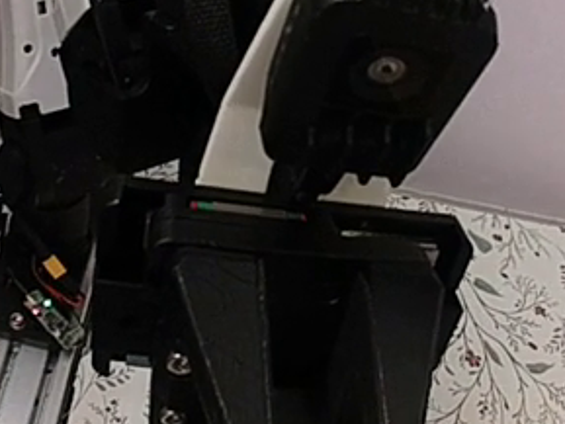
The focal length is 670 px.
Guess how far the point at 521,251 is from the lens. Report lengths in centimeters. 66.0 cm
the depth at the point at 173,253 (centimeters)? 15.0 cm
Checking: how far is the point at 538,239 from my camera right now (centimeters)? 68.3 cm
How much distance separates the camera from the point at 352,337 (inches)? 6.2 in
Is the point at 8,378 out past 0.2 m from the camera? yes
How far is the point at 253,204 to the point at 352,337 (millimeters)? 42 mm
